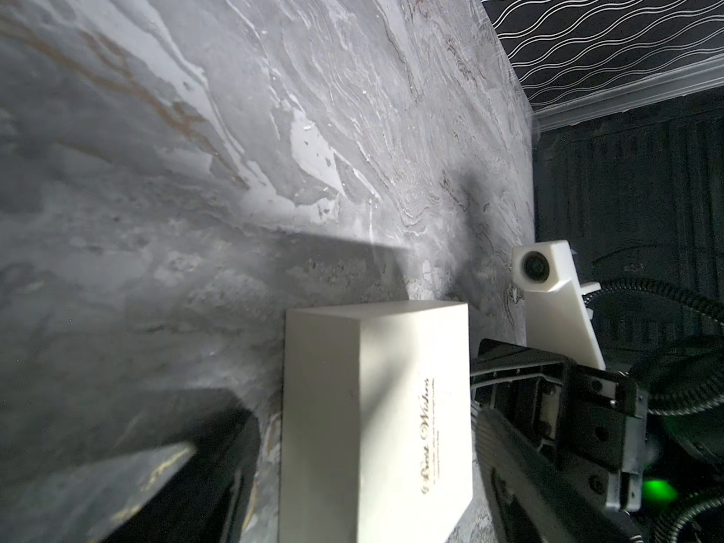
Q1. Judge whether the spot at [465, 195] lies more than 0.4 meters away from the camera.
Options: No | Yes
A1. No

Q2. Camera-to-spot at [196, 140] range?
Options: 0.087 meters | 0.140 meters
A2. 0.087 meters

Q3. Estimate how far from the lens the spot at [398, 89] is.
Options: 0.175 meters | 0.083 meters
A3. 0.175 meters

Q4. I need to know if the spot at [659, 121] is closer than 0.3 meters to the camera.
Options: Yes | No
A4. No

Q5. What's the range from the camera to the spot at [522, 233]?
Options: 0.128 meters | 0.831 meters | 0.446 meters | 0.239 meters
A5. 0.446 meters

